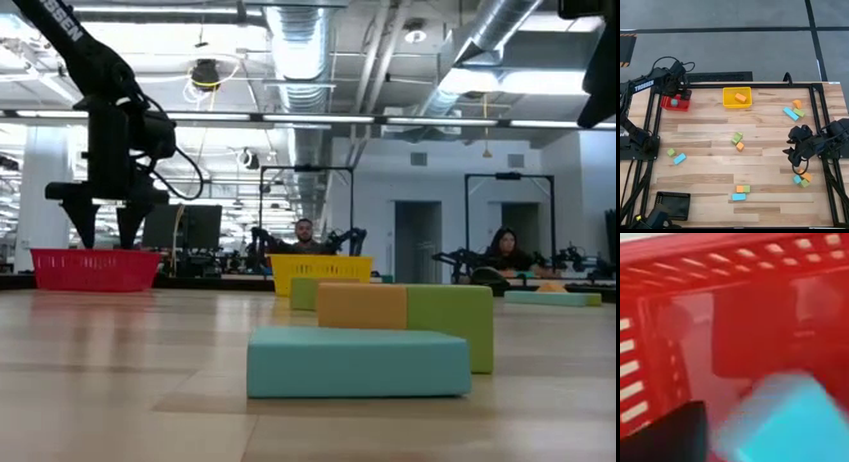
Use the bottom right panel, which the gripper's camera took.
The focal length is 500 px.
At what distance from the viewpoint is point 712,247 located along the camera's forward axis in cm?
11.0

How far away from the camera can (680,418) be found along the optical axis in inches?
3.87

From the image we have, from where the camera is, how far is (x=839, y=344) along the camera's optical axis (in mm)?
161

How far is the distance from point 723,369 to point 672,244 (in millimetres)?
69

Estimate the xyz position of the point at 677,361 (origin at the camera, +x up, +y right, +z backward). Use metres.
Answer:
(-0.005, -0.019, -0.174)

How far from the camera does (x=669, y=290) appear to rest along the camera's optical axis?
16.7cm

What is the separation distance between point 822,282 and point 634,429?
0.076 m

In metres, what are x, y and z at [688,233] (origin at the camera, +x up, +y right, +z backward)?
(0.025, -0.010, -0.109)

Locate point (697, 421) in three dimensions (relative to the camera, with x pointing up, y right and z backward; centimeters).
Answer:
(-1.5, -0.7, -10.1)

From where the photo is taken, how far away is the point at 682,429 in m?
0.093

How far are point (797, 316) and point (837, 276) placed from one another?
18 millimetres

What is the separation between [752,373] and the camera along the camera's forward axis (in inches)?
6.66

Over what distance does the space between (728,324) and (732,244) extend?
6.1 centimetres

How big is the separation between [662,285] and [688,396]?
4.2cm

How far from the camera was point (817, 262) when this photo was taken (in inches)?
5.96

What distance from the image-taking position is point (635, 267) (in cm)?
12.1

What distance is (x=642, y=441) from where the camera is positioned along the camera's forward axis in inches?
3.44
